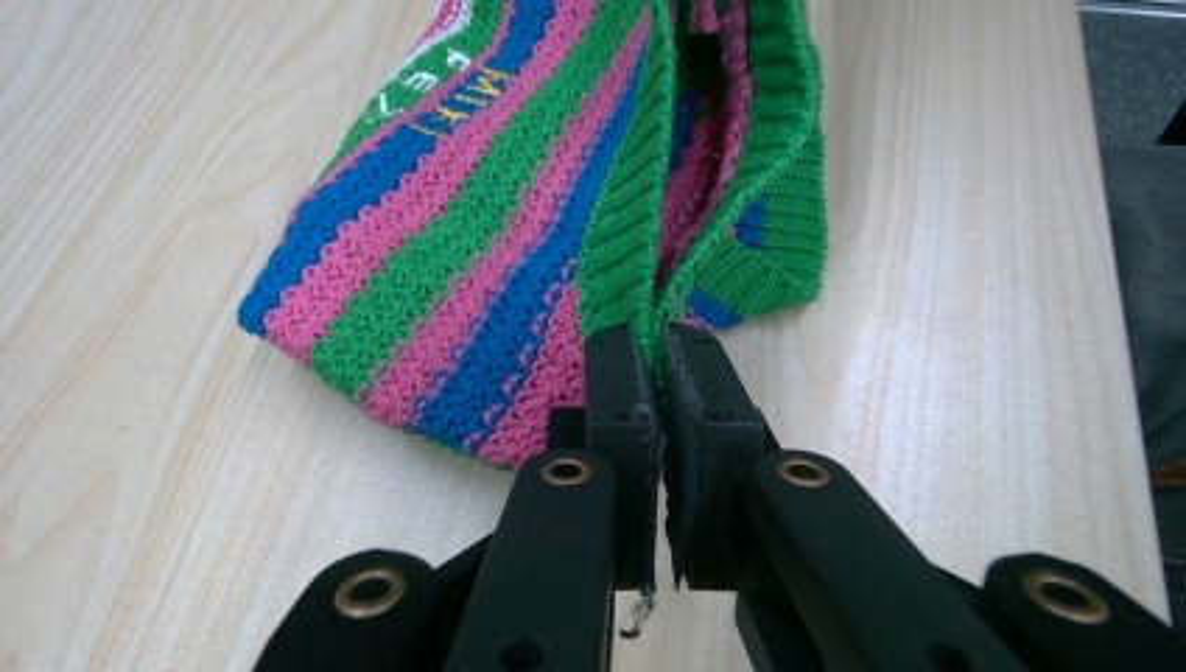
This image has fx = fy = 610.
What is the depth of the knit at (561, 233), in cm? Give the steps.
True size ≈ 13.0 cm
Opposite edges: (286, 233), (823, 233)
Size in the image = 823 - 286 = 537 px
Distance = focal length * true size / size in the image = 610 * 13.0 / 537 = 14.8 cm
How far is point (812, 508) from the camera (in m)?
0.063
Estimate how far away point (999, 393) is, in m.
0.140
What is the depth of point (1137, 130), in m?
0.878
